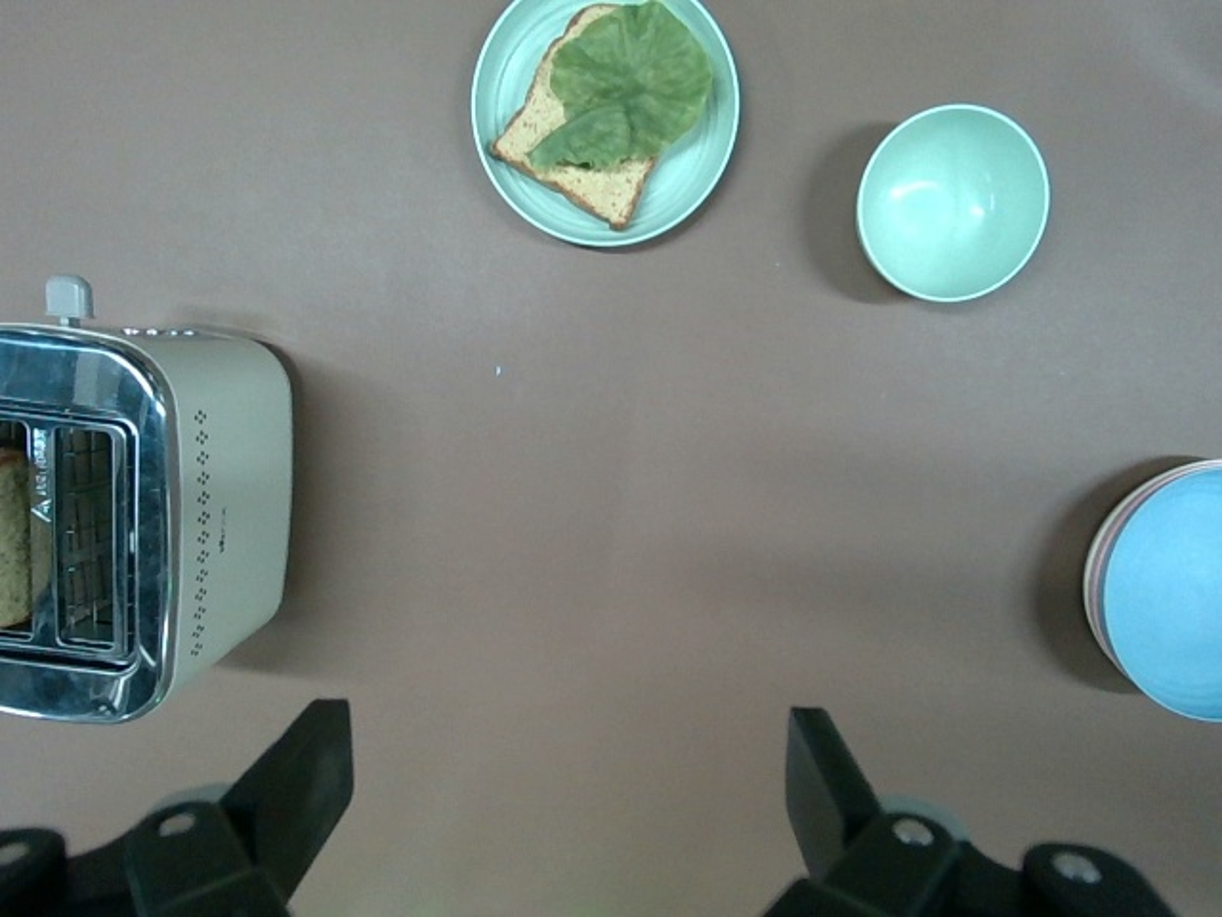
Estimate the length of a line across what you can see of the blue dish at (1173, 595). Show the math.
True span ≈ 17.7 cm
Opposite edges: (1152, 478), (1152, 700)
Span in pixels = 700 - 478 = 222 px
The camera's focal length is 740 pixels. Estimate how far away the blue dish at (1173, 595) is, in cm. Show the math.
Depth = focal length · true span / span in pixels = 740 · 17.7 / 222 = 59.0 cm
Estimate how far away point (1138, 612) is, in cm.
59.4
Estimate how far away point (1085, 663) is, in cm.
62.9
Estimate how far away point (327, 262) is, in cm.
59.5
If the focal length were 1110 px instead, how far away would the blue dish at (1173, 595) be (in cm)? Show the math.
Depth = focal length · true span / span in pixels = 1110 · 17.7 / 222 = 88.5 cm
